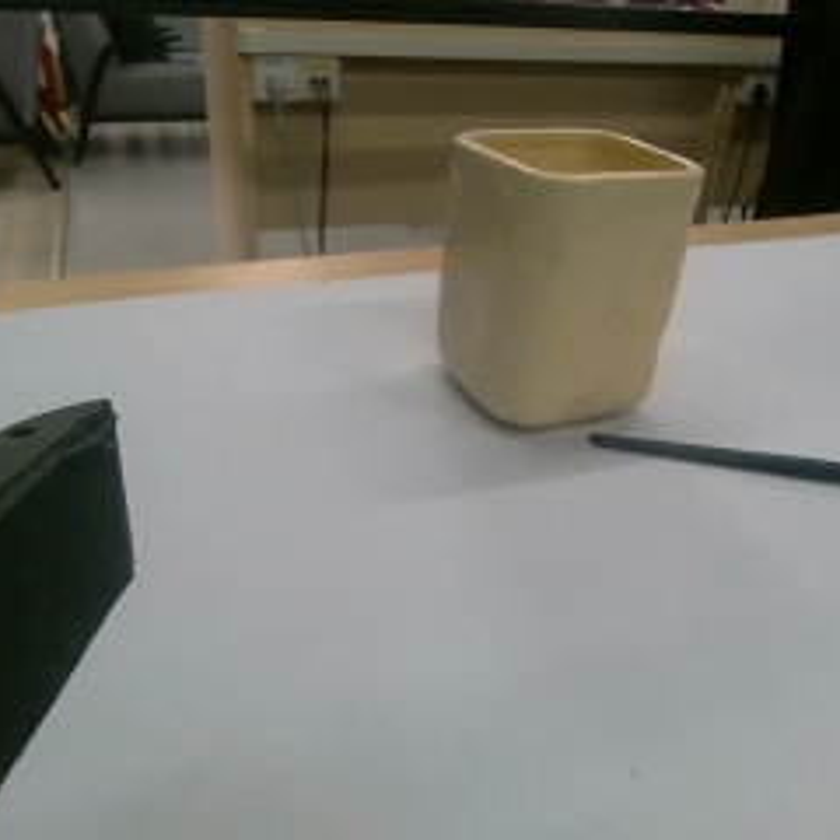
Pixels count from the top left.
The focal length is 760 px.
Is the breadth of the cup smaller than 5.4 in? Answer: Yes
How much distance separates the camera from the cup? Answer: Roughly 10.8 in
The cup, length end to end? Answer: Roughly 5.4 in
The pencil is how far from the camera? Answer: Roughly 12.5 in
